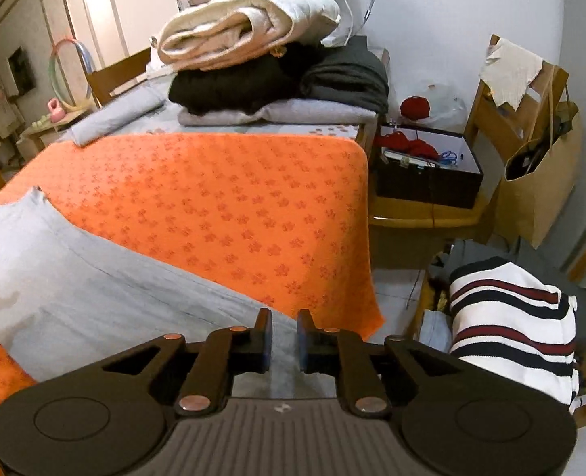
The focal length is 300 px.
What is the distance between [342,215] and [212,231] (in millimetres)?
121

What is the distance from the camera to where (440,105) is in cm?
83.7

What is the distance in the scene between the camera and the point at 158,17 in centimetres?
96.6

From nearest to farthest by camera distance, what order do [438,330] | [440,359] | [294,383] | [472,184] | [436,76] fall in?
[440,359]
[294,383]
[438,330]
[472,184]
[436,76]

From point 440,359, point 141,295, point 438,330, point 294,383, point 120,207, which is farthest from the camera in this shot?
point 438,330

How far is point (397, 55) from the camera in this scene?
84.8cm

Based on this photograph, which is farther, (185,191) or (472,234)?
(472,234)

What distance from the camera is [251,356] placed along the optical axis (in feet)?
0.288

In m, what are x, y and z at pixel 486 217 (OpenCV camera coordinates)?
(0.528, -0.058, 0.695)

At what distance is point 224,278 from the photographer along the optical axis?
8.86 inches

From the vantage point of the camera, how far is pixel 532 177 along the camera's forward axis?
449 millimetres

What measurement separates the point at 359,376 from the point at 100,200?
390 mm

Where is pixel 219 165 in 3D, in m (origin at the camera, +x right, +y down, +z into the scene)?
(-0.088, -0.087, 0.348)

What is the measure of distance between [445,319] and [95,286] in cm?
46.2

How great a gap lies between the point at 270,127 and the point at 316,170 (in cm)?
14.3

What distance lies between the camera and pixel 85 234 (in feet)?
0.902

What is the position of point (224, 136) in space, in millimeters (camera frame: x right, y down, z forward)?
(-97, -145, 407)

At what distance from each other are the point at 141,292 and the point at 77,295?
0.246 feet

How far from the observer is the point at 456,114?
83.4cm

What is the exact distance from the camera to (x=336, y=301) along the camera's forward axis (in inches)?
9.98

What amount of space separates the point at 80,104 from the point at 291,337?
3713mm

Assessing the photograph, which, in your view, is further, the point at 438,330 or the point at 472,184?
the point at 472,184

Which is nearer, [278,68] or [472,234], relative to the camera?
[278,68]
